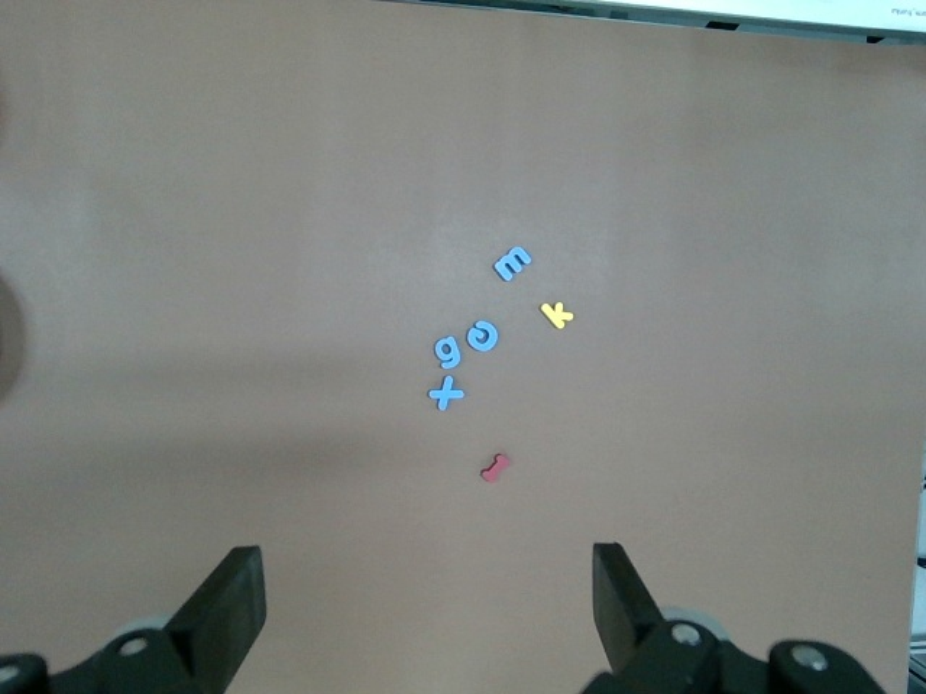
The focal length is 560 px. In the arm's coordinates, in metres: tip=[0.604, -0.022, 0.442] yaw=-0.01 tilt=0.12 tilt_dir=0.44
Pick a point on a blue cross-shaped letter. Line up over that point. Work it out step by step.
Blue cross-shaped letter: at (444, 393)
Going straight down, the gripper lands at: (408, 378)
Offset right in the picture ≈ 0.039 m
Offset up in the picture ≈ -0.018 m
Picture right, in the arm's axes = (cos(yaw), sin(yaw)) = (cos(-0.01), sin(-0.01)) = (1.000, -0.010)
Picture up, in the arm's axes = (-sin(yaw), cos(yaw)) = (0.010, 1.000)
Move = offset right * picture right + offset up * picture up = 0.039 * (1.000, -0.010) + (-0.018) * (0.010, 1.000) = (0.039, -0.018) m
Goal = tip + move = (0.604, -0.022) + (0.039, -0.018) = (0.643, -0.040) m
Distance to move = sqrt(0.039^2 + (-0.018)^2) = 0.043 m
Lined up before the move (within 0.02 m)? 0.043 >= 0.02, so no
